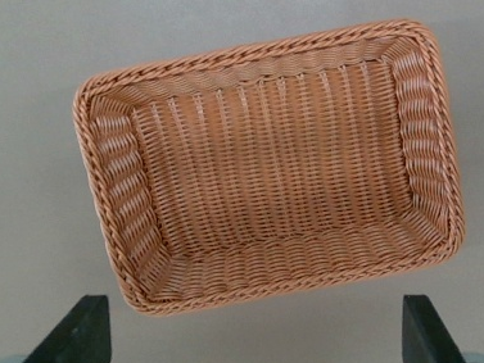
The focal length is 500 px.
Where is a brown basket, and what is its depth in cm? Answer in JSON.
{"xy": [286, 164], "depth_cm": 49.6}
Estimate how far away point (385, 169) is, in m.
0.500
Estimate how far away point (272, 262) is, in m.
0.485
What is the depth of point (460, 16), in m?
0.483
